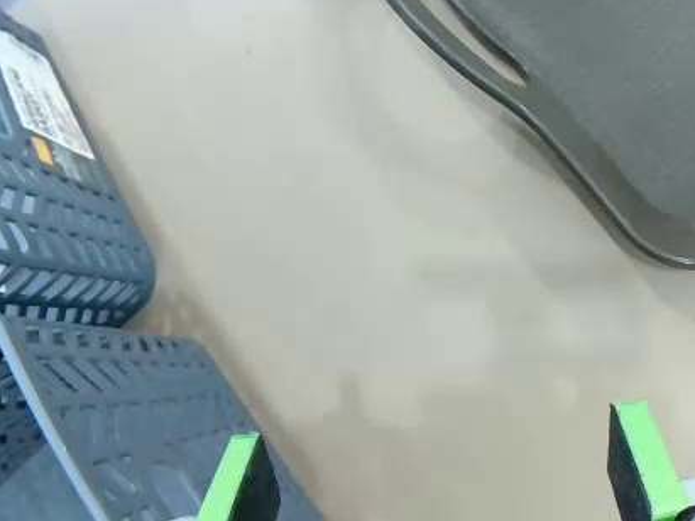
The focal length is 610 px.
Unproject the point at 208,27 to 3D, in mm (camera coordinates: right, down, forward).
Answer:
(-71, -117, 291)

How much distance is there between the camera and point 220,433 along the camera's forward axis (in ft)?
0.753

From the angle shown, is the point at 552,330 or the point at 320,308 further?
the point at 320,308

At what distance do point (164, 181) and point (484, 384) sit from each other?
176 millimetres

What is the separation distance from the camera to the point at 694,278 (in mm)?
216

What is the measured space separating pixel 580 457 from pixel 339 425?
0.101 metres

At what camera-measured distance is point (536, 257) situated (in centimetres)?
23.6

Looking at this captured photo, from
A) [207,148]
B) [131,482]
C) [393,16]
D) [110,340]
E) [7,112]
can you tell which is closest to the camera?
[131,482]

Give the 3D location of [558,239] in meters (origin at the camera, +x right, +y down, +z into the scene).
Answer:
(0.084, -0.008, 0.234)

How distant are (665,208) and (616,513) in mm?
124

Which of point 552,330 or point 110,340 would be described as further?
point 552,330

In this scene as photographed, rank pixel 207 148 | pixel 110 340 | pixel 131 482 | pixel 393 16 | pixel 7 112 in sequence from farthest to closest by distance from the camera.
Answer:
pixel 207 148 → pixel 393 16 → pixel 7 112 → pixel 110 340 → pixel 131 482

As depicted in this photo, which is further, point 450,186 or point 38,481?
point 38,481

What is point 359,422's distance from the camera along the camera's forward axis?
0.821 feet

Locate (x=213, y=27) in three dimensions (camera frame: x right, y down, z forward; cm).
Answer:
(-6.8, -11.7, 29.0)

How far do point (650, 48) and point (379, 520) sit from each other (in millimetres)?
230

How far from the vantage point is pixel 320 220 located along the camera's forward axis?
0.864 feet

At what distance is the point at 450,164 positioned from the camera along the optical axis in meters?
0.250

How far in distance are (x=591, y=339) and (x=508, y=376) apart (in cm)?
3.6

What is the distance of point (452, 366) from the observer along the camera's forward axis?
24.2 cm

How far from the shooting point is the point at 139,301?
0.276m

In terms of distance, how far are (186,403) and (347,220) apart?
0.100 metres

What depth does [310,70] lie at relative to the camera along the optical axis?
0.892 ft
